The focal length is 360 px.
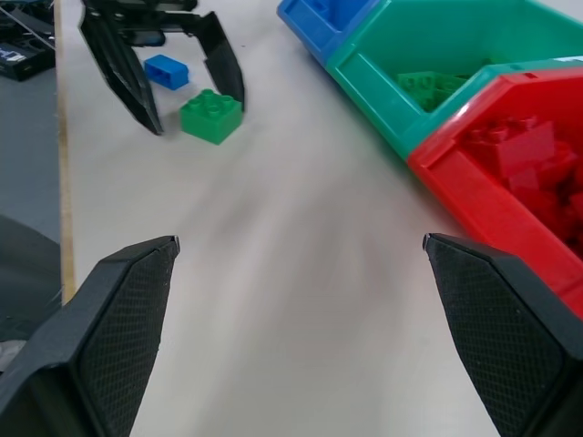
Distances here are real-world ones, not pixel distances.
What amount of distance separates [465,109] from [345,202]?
8.7 cm

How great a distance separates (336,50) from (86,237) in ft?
0.726

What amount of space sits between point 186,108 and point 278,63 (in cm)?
13.8

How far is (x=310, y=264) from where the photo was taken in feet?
0.653

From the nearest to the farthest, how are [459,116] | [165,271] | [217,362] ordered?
[165,271] → [217,362] → [459,116]

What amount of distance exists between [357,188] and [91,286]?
0.640 ft

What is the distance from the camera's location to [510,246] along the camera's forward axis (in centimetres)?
17.9

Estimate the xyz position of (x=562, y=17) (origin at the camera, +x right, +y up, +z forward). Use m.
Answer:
(0.209, 0.151, 0.271)

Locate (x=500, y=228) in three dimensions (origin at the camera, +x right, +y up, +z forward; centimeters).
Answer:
(11.0, -0.6, 18.3)

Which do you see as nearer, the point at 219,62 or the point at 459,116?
the point at 459,116

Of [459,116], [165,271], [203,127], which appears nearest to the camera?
[165,271]

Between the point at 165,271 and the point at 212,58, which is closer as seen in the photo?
the point at 165,271

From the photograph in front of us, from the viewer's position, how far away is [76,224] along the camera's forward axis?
205 millimetres

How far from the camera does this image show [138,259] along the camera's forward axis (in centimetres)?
7.7

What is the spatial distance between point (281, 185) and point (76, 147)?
142 millimetres

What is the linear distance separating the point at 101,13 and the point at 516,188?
252mm

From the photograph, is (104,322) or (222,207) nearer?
(104,322)

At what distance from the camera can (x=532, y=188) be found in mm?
198

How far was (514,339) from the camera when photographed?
6.6cm

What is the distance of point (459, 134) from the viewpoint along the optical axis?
0.203 meters

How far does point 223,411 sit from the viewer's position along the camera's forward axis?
5.84 inches

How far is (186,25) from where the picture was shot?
0.261 m

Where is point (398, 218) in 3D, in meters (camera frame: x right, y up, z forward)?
(0.070, -0.001, 0.223)
